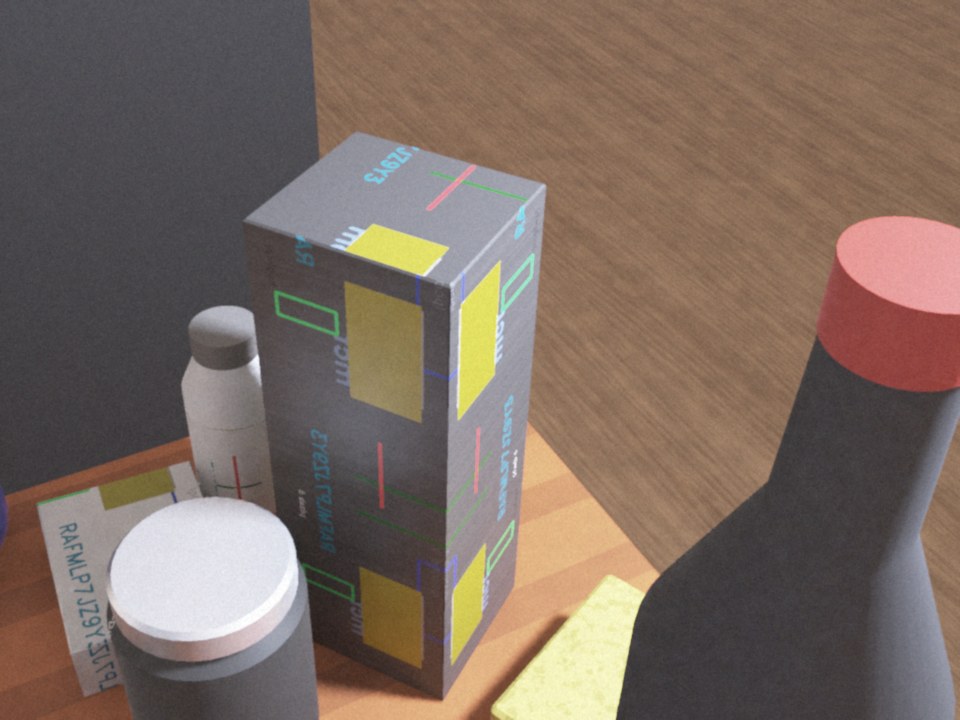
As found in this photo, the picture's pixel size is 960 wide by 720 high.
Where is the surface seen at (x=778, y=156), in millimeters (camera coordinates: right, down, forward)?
(656, -447, 2497)

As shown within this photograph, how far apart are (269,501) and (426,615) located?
0.443 feet

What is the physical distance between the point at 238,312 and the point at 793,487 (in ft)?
1.093

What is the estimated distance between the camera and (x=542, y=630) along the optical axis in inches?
19.88

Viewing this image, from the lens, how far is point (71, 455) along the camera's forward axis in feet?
2.840

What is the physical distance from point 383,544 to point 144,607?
0.093m

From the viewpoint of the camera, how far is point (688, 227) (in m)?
2.260

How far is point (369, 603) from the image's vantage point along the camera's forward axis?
45.8 centimetres

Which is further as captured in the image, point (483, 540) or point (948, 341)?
point (483, 540)

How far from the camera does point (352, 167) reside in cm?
39.2

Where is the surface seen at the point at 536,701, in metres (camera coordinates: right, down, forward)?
(0.022, 0.131, 0.436)

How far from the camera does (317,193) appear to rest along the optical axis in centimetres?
37.8

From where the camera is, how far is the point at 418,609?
0.444 metres

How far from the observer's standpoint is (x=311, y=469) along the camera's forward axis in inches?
16.71

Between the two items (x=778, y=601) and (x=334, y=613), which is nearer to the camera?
(x=778, y=601)

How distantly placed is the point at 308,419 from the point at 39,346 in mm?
462

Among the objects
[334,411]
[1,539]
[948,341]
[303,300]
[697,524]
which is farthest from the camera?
[697,524]
